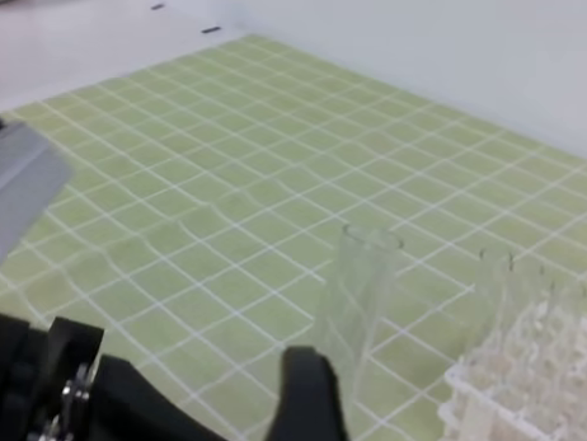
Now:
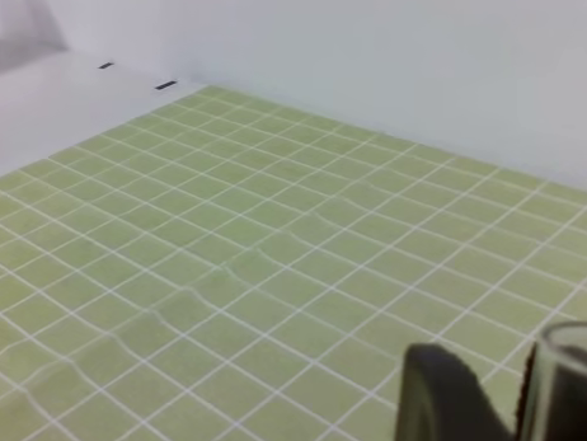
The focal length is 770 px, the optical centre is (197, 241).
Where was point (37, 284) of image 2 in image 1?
[78, 188]
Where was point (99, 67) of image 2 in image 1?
[151, 8]
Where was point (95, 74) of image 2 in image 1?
[147, 13]
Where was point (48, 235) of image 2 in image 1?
[91, 150]
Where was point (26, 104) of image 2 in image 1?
[80, 35]
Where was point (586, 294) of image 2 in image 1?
[558, 241]
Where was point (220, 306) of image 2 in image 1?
[235, 221]
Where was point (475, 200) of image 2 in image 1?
[478, 155]
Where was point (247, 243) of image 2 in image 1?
[266, 172]
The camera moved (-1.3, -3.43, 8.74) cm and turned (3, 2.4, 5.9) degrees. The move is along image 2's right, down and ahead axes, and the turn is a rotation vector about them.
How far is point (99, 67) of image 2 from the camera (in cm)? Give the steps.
In image 1: (151, 8)
Lens distortion: small
Corrected for the turn = (151, 8) rotated by (-3, -2.4, -5.9) degrees = (98, 58)
Shift in y = 58 - 67 = -9 px, too small to triangulate
Depth by eye ~ 114.0 cm
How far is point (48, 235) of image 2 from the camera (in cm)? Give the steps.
In image 1: (91, 150)
Lens distortion: small
Corrected for the turn = (91, 150) rotated by (-3, -2.4, -5.9) degrees = (52, 203)
Shift in y = 203 - 235 = -32 px
Pixels from centre = 203 - 241 = -38 px
Depth = (focal length * move down - pixels from centre * move ahead) / shift = (770 * (-3.43) - (-38) * 8.74) / (-32) = (-2641.1 - (-332.12)) / (-32) = -2308.98 / (-32) = 72.2 cm
